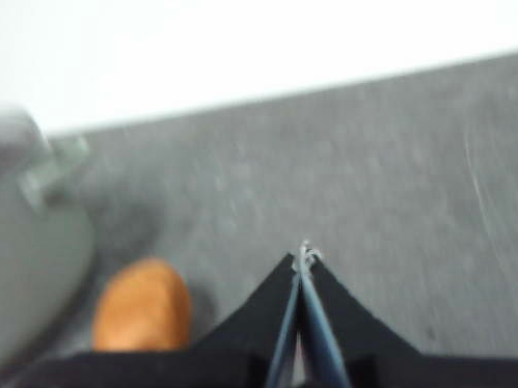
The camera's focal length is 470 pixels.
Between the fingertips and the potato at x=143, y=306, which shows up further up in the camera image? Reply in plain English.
In the camera image, the fingertips appear further up.
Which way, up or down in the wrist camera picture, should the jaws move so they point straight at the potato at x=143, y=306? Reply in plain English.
It's down.
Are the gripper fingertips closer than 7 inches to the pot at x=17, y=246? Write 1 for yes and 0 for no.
0
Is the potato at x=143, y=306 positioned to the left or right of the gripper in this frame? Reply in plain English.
Left, judging by the image.
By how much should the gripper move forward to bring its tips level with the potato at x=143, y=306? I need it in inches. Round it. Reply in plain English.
About 5 inches, forward only.
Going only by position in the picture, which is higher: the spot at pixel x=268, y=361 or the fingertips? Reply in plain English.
In the picture, the fingertips appear higher than the spot at pixel x=268, y=361.
